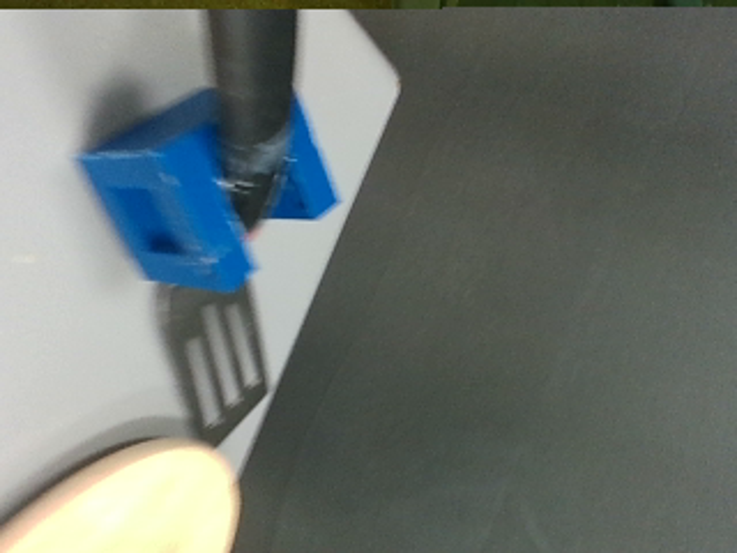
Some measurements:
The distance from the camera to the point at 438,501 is 0.419 m.
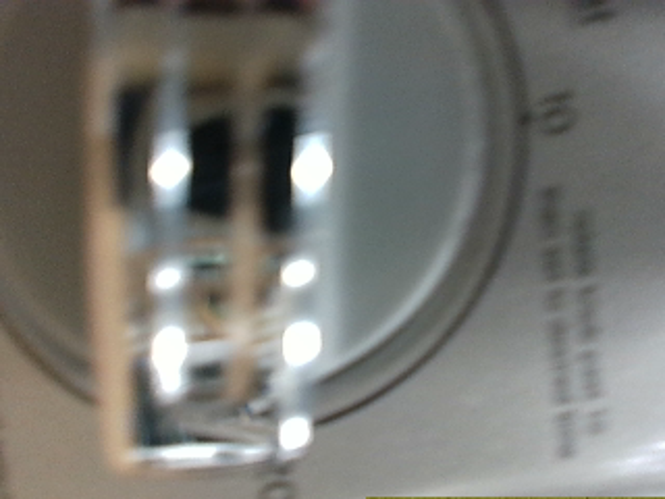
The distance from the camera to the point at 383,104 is 0.043 m.
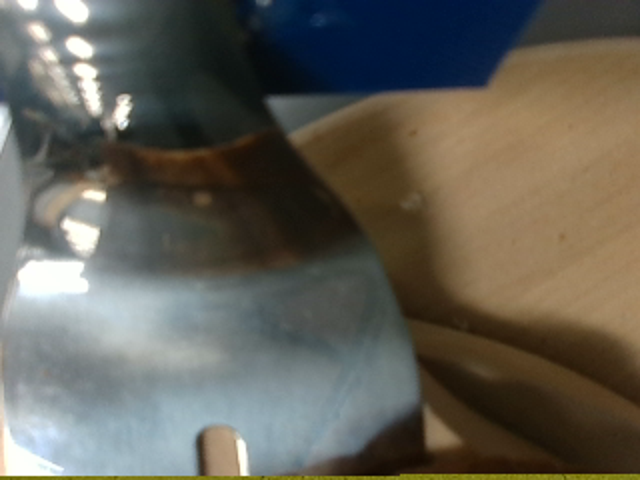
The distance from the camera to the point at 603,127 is 0.087 m.
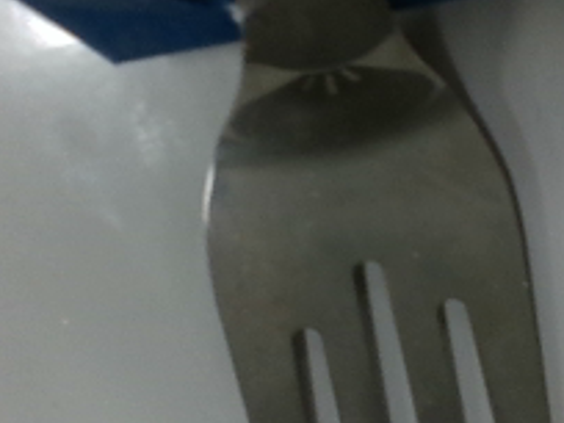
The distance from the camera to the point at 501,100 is 0.111 m.
